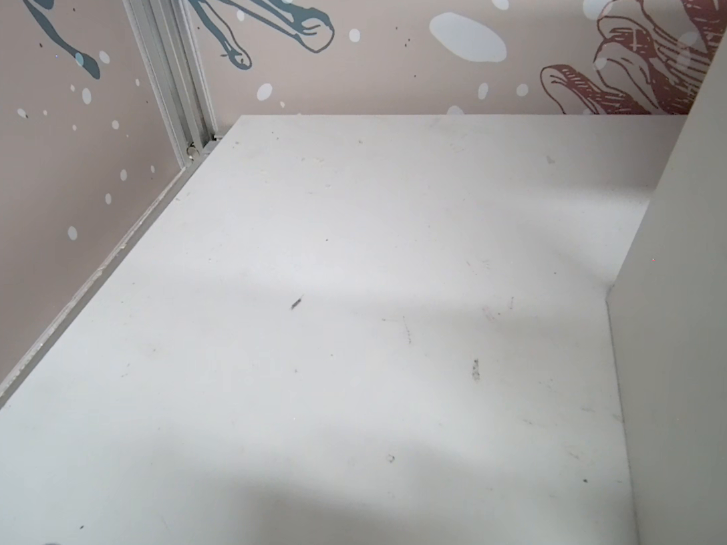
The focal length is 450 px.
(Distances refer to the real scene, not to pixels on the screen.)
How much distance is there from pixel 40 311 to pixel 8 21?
0.188m

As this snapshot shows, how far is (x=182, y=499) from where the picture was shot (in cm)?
17.7

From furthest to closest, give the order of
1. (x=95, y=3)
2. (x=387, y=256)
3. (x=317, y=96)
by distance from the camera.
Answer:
1. (x=317, y=96)
2. (x=95, y=3)
3. (x=387, y=256)

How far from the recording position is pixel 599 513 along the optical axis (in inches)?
6.88

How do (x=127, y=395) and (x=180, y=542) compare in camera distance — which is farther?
(x=127, y=395)

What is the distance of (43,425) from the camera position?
8.01 inches

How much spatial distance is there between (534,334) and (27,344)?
0.341m

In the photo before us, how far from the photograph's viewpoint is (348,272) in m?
0.276

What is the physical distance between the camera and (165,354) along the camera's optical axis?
235mm

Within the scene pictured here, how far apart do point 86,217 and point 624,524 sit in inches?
15.60

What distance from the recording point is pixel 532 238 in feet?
0.951

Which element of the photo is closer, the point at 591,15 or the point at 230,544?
the point at 230,544

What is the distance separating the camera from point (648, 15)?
1.248 feet

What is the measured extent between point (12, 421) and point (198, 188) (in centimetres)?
21.1

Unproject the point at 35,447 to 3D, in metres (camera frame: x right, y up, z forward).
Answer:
(-0.162, -0.081, 0.195)

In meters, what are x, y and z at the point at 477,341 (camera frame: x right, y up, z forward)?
(0.055, -0.033, 0.234)

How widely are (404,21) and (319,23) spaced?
74 mm

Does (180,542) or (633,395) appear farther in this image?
(633,395)

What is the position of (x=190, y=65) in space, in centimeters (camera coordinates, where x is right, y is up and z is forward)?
(-17.4, 19.0, 44.0)

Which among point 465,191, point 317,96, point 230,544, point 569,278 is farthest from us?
point 317,96

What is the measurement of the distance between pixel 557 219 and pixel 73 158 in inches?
14.01

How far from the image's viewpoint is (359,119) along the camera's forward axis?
0.422m

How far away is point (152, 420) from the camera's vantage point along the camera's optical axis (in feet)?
0.671
